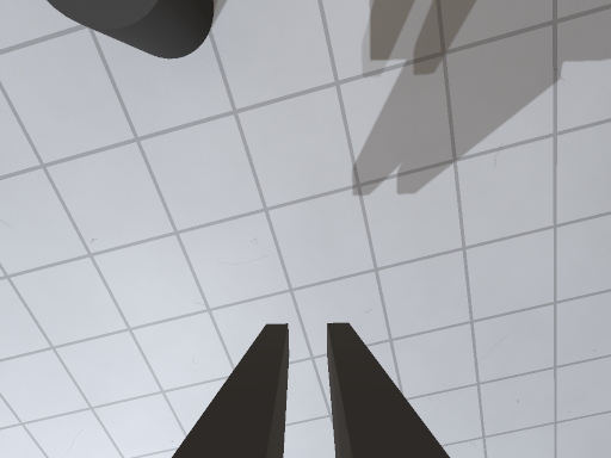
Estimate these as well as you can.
1. Estimate the distance from the camera to the point at column 92, row 91. A rough figure will do.
135 mm
2. Depth reading at the point at column 278, row 241? A rough figure will do.
159 mm
3. Compute the depth of the point at column 238, row 123 in camera coordinates. A rough figure will do.
140 mm
4. I want to know how far the point at column 133, row 320 is from the camera. A rough figure will do.
172 mm
5. Give the depth of the point at column 487, row 7 relative to the camera. A rough figure will do.
128 mm
6. What distance separates the point at column 260, row 299 from the camera? A rough figure will do.
170 mm
